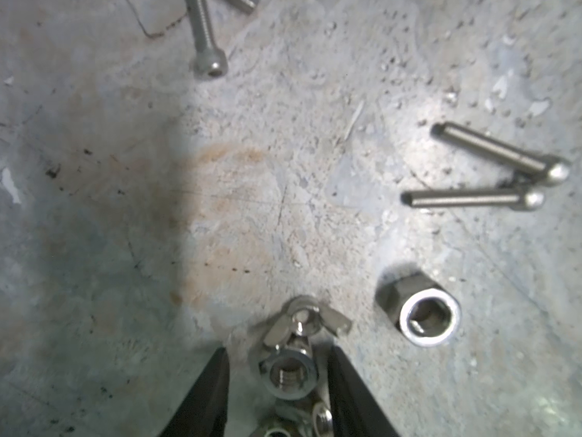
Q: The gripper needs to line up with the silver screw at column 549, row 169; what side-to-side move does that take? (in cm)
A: right 8.1 centimeters
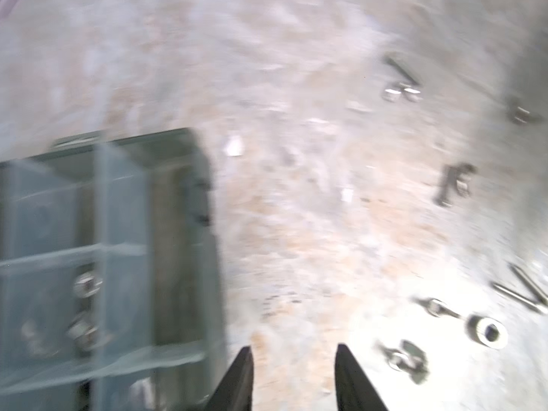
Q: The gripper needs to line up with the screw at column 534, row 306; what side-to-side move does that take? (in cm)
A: right 18.7 centimeters
